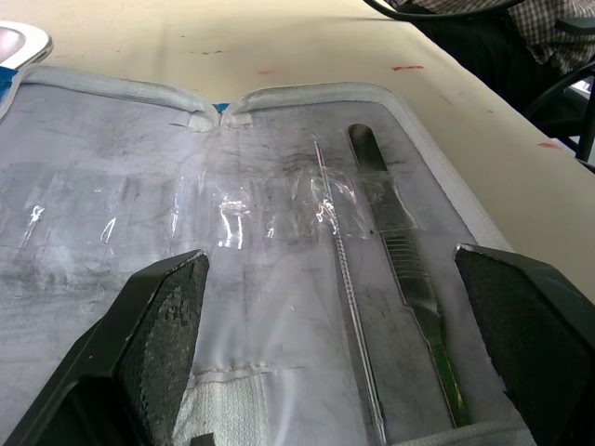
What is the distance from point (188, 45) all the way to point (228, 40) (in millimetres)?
30

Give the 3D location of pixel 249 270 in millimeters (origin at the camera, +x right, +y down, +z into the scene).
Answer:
(-14, 15, 109)

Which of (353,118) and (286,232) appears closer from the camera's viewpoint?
(286,232)

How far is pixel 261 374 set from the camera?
0.285ft

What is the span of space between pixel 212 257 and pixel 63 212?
56mm

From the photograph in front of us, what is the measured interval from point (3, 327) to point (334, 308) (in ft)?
0.282

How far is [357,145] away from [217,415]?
113mm

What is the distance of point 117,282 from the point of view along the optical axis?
10.3 centimetres

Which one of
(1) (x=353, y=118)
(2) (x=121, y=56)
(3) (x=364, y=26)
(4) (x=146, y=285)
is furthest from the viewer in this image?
(3) (x=364, y=26)

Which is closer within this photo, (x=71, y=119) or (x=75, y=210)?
(x=75, y=210)

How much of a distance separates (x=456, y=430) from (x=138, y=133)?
0.151 metres

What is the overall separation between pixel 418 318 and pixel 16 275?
114 millimetres

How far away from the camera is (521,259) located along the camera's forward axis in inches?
3.02

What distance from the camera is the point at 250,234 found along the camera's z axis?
119mm

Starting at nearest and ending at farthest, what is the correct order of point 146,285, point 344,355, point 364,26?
point 146,285 → point 344,355 → point 364,26

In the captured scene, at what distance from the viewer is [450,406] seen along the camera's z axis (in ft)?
0.271

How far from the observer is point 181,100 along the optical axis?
167 millimetres

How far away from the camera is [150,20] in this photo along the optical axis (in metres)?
0.307

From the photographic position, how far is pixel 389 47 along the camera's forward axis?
269 mm

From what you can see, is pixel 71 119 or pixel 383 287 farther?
pixel 71 119

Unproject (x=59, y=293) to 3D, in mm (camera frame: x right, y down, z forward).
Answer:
(-66, 20, 100)

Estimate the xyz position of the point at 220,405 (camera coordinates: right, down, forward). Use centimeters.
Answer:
(-1.7, 4.2, 8.2)

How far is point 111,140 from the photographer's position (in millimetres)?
149
